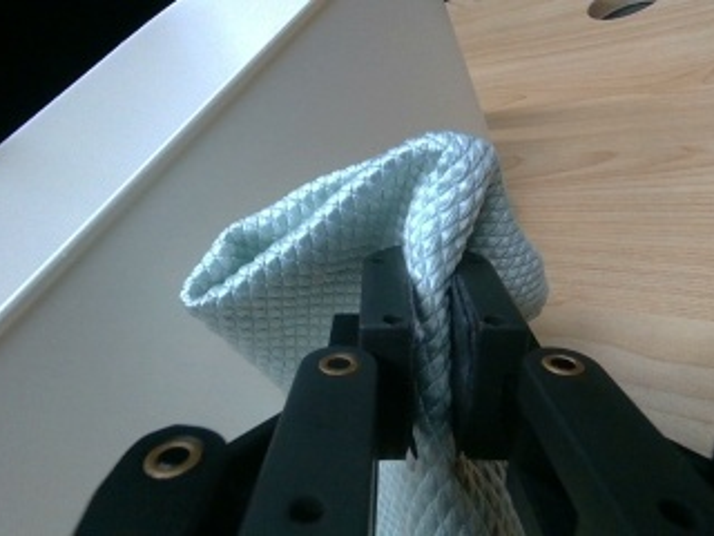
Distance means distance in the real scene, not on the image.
**The point at (x=596, y=353) to the point at (x=632, y=255), how far?**
50 millimetres

**Could you work out the distance between the point at (x=550, y=255) and the point at (x=224, y=487)?**
199 millimetres

**From where the camera is, is the point at (x=610, y=74) the more distant one compared to the point at (x=596, y=353)? Yes or no?**
Yes

**Please tell me the depth of the point at (x=550, y=255) as seen from the camera.**
223 millimetres

**I'd like the distance from the camera to the point at (x=632, y=255).**
202 millimetres

**Quick sanity check: the point at (x=224, y=487) more than 74 millimetres out from the camera? Yes or no?**
No

**From the viewpoint of this shot, is the point at (x=480, y=485) under 50 millimetres away? Yes or no?**
No

